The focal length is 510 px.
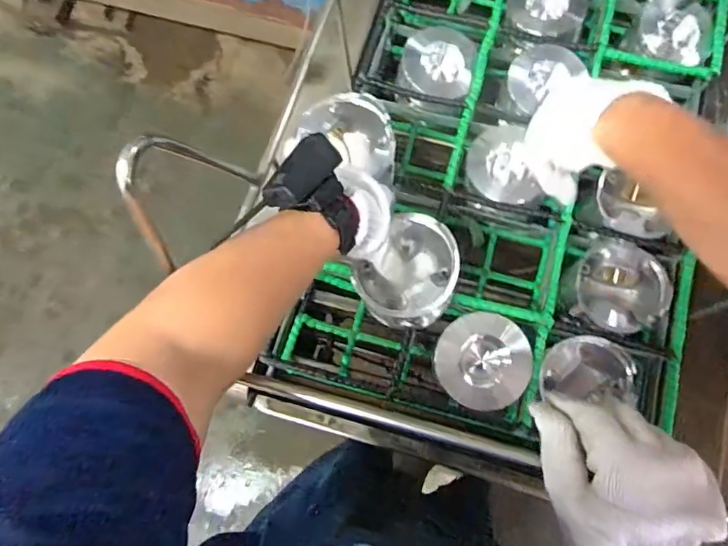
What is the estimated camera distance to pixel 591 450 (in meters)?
0.315

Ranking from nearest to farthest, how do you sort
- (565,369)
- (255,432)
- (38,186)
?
(565,369), (255,432), (38,186)

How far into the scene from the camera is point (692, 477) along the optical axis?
11.95 inches

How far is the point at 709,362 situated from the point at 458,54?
21.13 inches

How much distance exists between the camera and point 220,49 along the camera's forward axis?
5.403 ft

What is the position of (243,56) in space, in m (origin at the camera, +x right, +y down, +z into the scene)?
(-0.361, -0.659, 1.579)

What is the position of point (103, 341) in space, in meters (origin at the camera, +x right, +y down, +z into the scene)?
(-0.147, 0.039, 0.303)

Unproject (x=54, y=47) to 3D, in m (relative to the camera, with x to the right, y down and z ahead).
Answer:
(-0.961, -0.704, 1.677)

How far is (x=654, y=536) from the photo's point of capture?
0.289 meters

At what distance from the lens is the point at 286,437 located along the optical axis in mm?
1343

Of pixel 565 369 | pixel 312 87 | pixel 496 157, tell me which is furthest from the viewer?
pixel 312 87

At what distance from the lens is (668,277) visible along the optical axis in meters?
0.577

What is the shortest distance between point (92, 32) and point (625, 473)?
6.199 feet

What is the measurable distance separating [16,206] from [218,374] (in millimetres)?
1615

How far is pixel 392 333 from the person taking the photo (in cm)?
68.3

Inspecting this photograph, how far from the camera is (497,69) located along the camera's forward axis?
2.519ft

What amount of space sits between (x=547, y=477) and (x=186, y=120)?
1.647 m

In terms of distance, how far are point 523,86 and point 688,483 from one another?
54.5 cm

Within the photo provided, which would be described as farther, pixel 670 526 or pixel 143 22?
pixel 143 22

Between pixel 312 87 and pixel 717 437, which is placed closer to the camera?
pixel 717 437

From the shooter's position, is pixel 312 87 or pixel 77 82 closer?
pixel 312 87

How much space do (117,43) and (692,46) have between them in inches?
63.82

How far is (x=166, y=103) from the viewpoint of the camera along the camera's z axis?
66.42 inches
